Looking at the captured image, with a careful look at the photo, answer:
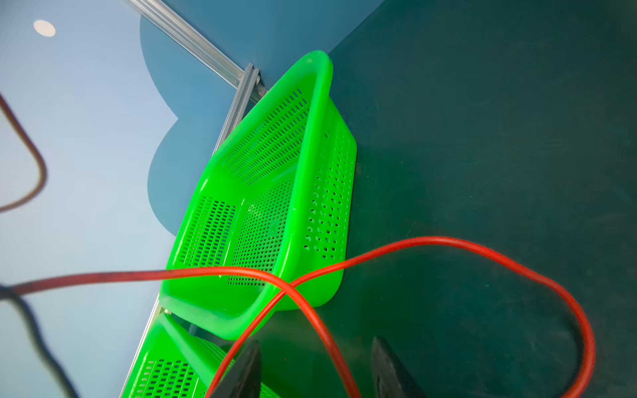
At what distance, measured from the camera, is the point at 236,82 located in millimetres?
575

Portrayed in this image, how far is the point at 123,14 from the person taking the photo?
0.45m

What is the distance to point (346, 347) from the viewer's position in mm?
191

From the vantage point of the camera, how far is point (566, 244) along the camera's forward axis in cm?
11.9

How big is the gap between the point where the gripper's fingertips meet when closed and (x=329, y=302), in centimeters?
12.9

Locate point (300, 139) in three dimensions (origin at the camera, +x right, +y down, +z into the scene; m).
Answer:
(-0.020, -0.104, 0.324)

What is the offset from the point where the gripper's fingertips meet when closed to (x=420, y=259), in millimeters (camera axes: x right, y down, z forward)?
(82, -19, 76)

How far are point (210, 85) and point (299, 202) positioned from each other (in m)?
0.54

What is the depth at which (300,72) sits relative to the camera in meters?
0.25

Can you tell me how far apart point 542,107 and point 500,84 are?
0.128 feet

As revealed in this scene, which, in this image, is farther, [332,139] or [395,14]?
[395,14]

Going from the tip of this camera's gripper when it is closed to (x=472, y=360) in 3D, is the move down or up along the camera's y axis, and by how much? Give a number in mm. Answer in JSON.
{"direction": "down", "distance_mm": 28}

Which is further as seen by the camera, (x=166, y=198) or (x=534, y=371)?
(x=166, y=198)

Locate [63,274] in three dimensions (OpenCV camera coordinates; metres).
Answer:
(-0.415, 0.089, 0.367)

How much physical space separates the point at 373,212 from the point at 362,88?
187 mm

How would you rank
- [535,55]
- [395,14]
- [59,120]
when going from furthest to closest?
[59,120]
[395,14]
[535,55]

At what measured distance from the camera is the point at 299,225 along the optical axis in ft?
0.53

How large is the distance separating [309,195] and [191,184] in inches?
17.11

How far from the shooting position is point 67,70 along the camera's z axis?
1.284 ft

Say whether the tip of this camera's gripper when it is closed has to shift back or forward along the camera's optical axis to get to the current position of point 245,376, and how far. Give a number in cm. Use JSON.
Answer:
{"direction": "back", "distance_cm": 2.1}

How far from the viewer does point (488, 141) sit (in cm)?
16.5

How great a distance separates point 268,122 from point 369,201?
186 millimetres

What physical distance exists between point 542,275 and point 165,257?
55.5 centimetres

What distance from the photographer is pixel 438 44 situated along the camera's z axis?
23.6 cm

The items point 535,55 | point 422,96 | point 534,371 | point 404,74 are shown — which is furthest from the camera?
point 404,74

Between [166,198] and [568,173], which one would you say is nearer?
[568,173]

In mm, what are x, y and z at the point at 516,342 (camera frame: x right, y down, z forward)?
(109, 63, 119)
